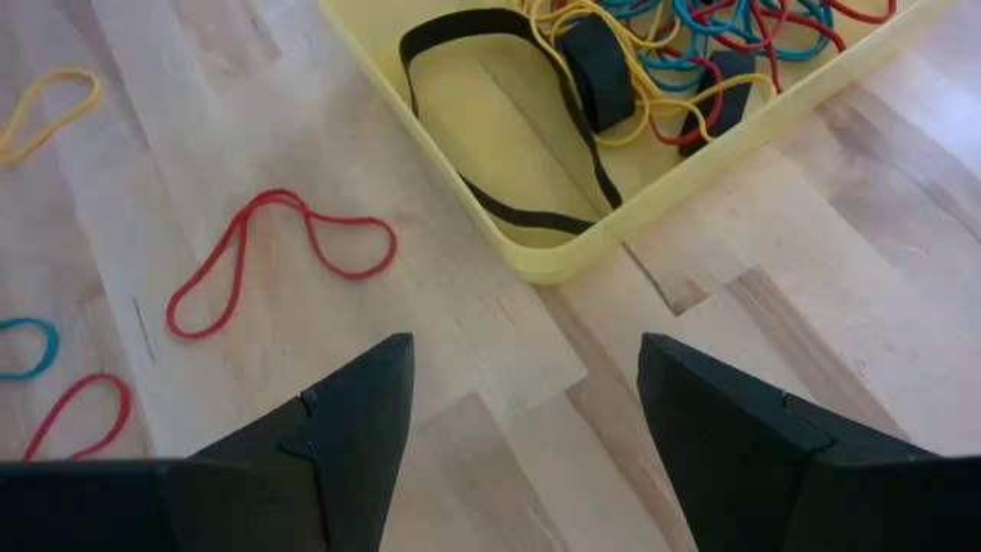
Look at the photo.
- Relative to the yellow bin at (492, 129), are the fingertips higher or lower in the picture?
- The fingertips are lower in the picture.
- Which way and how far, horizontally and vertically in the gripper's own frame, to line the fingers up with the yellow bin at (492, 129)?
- It's 0.9 cm to the left and 3.6 cm up in the gripper's frame.
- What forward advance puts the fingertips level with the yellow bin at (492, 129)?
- Around 16.2 cm to go.
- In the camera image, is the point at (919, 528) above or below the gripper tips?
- In the camera image, the point at (919, 528) is below the gripper tips.
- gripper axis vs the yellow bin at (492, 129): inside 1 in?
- no
